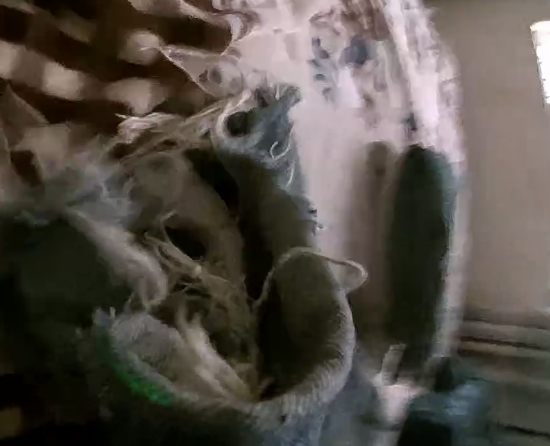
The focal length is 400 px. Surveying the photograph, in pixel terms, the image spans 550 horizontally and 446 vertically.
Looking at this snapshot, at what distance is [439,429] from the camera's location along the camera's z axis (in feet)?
2.488

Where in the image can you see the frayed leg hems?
(227, 300)

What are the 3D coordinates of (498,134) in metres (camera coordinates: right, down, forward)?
(1.084, -0.456, 1.637)

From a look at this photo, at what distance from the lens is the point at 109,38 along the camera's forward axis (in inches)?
5.85

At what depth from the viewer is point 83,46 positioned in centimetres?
13.8

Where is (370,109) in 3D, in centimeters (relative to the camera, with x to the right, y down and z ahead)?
(12.5, -14.5, 47.5)

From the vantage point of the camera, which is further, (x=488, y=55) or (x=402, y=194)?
(x=488, y=55)

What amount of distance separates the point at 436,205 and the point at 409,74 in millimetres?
425

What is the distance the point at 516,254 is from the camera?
5.239ft

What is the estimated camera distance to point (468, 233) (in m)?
1.720

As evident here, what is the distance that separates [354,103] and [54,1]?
0.352 m

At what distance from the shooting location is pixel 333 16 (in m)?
0.389

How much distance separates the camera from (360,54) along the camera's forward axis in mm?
453

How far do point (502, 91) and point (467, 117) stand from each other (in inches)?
9.76

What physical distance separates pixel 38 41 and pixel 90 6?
0.104 ft

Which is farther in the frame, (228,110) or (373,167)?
(373,167)

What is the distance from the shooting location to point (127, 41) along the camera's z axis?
15.7cm

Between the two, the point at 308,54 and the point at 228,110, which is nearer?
the point at 228,110
